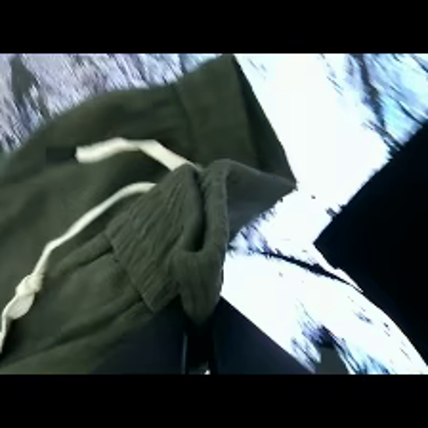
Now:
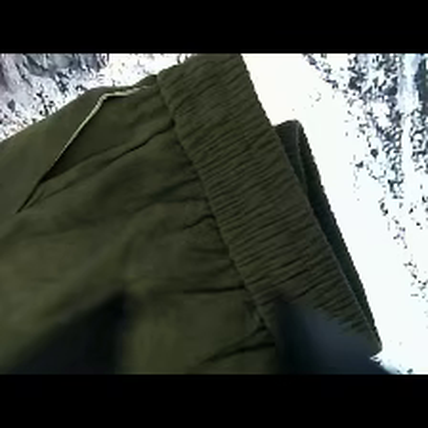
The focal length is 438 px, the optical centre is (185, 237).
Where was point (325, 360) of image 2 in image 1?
on the gripper
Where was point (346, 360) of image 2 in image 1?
on the gripper
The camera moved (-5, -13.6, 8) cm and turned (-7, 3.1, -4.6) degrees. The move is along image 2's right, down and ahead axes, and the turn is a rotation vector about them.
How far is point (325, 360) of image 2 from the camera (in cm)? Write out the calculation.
Match in image 1: it moves with the camera, so can't triangulate
Depth ≈ 11.2 cm
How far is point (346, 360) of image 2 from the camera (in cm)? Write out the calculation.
Match in image 1: it moves with the camera, so can't triangulate
Depth ≈ 10.7 cm
